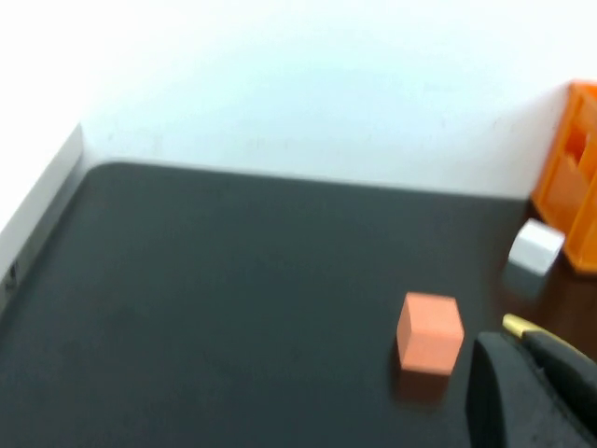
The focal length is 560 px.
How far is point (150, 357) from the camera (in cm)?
39.6
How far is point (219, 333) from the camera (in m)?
0.422
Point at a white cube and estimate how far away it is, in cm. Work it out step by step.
Location: (535, 248)
Edge pixels: (525, 269), (546, 226)
Span in the image = √((546 - 525)² + (269 - 226)²) = 48 px
Physical span ≈ 4.6 cm
Depth = focal length × physical span / span in the image = 560 × 4.6 / 48 = 53.7 cm
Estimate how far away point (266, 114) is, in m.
0.607
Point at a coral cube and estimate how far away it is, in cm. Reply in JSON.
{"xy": [430, 332], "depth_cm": 39.0}
